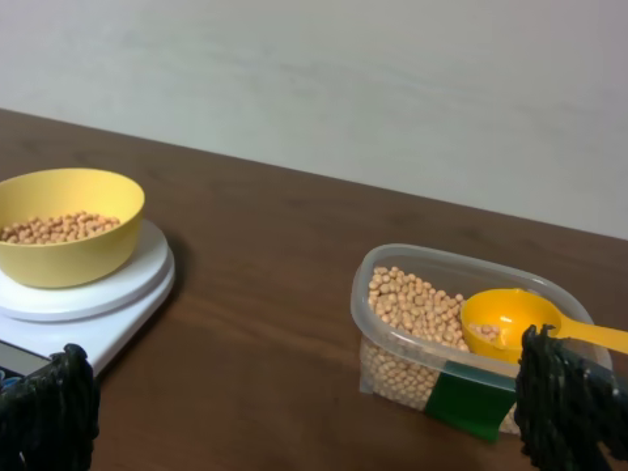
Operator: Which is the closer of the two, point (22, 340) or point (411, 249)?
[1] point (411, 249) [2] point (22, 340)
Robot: [2] point (22, 340)
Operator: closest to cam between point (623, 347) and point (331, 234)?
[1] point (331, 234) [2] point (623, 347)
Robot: [2] point (623, 347)
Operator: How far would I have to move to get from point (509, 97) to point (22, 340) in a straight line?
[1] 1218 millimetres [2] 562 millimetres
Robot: [2] 562 millimetres
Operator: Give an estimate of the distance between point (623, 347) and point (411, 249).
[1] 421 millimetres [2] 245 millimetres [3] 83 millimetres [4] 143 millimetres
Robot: [4] 143 millimetres
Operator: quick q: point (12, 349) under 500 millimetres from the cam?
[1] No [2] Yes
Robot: [2] Yes
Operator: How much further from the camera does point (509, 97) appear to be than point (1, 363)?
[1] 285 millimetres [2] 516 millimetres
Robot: [1] 285 millimetres
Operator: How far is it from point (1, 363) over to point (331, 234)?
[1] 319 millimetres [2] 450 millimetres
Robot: [1] 319 millimetres
